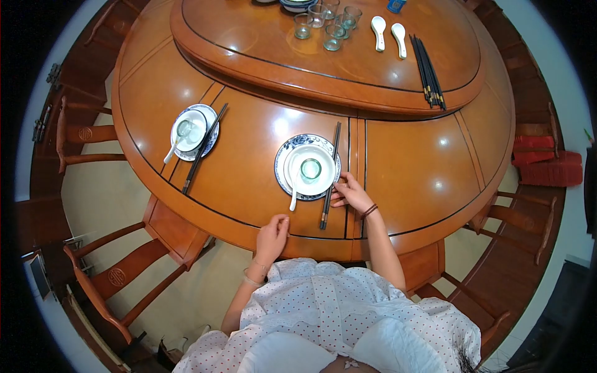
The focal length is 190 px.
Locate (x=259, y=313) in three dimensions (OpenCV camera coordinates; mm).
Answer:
(-65, 161, 207)

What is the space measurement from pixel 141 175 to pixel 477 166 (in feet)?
4.039

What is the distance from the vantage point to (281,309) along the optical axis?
210 mm

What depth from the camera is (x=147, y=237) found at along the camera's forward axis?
2.442ft

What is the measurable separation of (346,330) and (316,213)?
328 millimetres

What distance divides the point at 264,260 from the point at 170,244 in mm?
781

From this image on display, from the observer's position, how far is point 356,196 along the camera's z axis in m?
0.408

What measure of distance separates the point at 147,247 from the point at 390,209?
3.675ft

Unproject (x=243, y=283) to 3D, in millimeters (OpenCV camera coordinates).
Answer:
(-140, 200, 359)

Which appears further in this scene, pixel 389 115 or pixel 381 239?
pixel 389 115

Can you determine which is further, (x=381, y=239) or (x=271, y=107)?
(x=271, y=107)

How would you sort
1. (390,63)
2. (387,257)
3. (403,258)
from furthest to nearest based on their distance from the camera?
(403,258) → (390,63) → (387,257)

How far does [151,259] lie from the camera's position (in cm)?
66.7

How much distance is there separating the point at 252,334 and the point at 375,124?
0.541m

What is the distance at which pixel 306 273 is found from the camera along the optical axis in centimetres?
39.9

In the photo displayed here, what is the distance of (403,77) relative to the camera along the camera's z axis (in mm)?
417

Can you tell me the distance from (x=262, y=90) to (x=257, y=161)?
0.190 m

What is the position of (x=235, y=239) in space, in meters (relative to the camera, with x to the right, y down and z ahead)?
(-0.203, 0.134, 0.489)

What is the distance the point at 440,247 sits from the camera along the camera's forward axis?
89.4cm

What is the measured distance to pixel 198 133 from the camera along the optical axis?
1.452ft

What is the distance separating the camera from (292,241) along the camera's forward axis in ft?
1.580

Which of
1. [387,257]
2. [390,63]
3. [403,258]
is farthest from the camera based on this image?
[403,258]

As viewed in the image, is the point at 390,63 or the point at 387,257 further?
the point at 390,63
